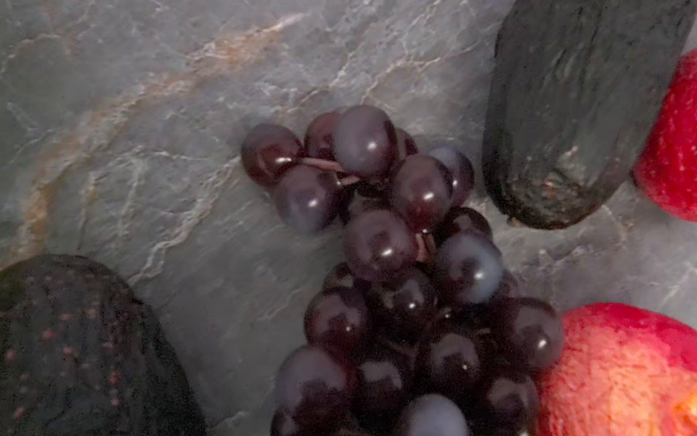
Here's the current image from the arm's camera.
**Question:** Tell me if the spot at pixel (273, 146) is nearer to the camera than 30 centimetres.
**Answer:** yes

**Question:** I'd like to know the distance between the spot at pixel (649, 98) and the spot at pixel (81, 369). Write numbers in words.
**Answer:** fifteen centimetres

**Question:** What distance separates the spot at pixel (56, 287) from the camera? Write numbers in words.
**Answer:** eleven centimetres

**Question:** Looking at this photo, what's the depth of the spot at pixel (189, 36)? Write numbers in words.
**Answer:** sixteen centimetres

**Question:** Let me know the depth of the spot at pixel (580, 382). Write numbers in words.
**Answer:** eleven centimetres

